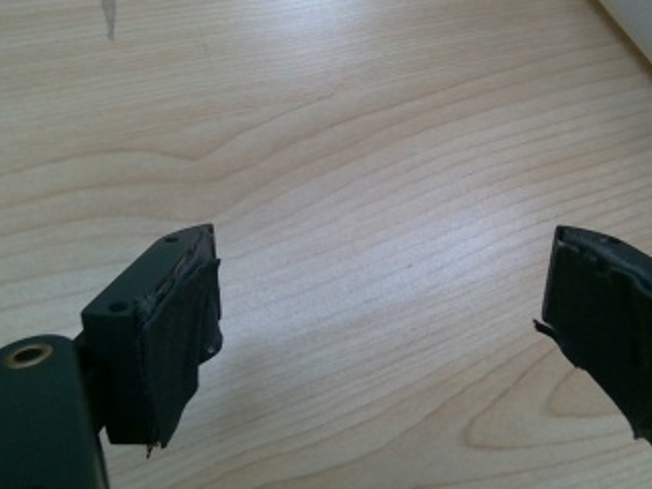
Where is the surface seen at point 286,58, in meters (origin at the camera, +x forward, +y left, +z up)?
(0.178, 0.016, 0.075)

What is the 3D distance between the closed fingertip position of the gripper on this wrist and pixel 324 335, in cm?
3.2

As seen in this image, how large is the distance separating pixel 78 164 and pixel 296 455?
0.12 meters

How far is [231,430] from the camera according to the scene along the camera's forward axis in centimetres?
12.3

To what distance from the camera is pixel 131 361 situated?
6.6cm

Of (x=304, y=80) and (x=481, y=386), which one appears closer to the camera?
(x=481, y=386)

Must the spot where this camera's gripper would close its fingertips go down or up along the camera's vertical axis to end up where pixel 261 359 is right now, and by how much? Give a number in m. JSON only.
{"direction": "down", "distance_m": 0.026}

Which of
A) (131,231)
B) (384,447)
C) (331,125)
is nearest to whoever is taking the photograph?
(384,447)

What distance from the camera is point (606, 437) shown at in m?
0.13

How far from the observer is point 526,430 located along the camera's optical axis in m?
0.13

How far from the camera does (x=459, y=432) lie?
125mm

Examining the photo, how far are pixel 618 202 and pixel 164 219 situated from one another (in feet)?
0.53

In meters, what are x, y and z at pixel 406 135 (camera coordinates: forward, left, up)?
(0.166, -0.030, 0.041)

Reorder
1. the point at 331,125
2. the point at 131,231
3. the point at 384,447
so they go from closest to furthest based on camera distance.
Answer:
the point at 384,447 → the point at 131,231 → the point at 331,125

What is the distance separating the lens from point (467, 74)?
18.0 centimetres

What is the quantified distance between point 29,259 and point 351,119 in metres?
0.12

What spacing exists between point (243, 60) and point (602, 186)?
147mm

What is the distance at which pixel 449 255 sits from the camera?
0.15 metres

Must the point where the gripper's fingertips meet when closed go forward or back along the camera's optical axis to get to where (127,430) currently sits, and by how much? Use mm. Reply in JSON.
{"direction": "back", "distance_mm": 44}

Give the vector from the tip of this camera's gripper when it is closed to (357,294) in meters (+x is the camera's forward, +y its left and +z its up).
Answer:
(0.027, 0.003, -0.008)

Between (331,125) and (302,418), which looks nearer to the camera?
(302,418)

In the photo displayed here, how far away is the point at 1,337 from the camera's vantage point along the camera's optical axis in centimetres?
12.9

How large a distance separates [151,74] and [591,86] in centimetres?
17.9

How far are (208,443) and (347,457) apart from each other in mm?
38

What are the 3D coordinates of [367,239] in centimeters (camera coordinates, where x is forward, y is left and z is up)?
(14.8, -1.4, 0.2)

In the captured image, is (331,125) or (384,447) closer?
(384,447)

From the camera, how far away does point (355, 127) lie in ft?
0.55
